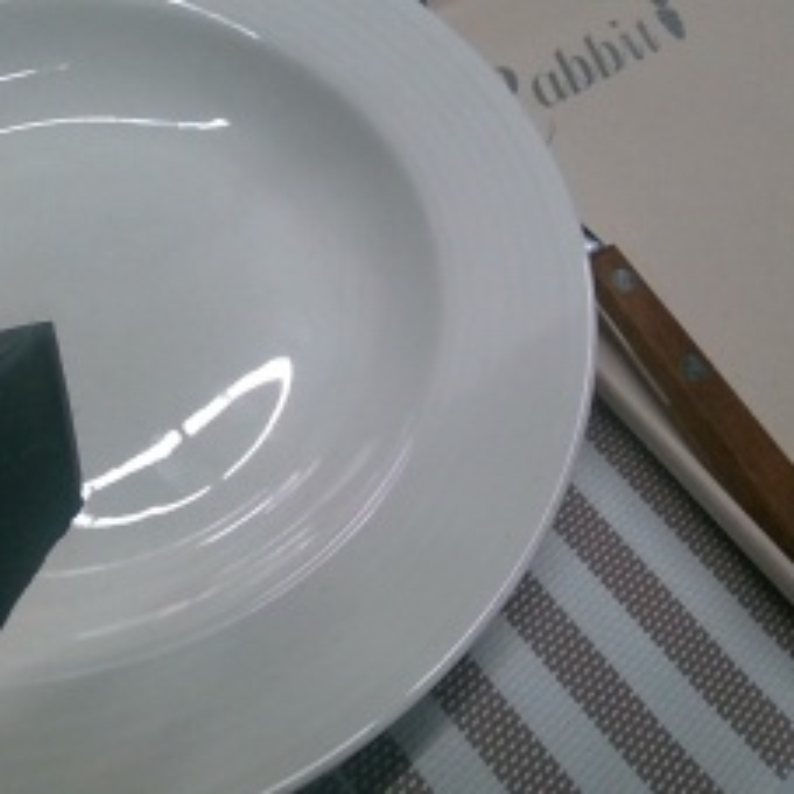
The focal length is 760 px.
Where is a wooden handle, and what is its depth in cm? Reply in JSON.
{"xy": [732, 445], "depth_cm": 17.1}
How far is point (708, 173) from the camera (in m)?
0.22
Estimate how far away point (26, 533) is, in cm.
7.6
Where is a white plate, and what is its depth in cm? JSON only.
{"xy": [239, 183], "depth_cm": 18.7}
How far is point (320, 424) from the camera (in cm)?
16.3
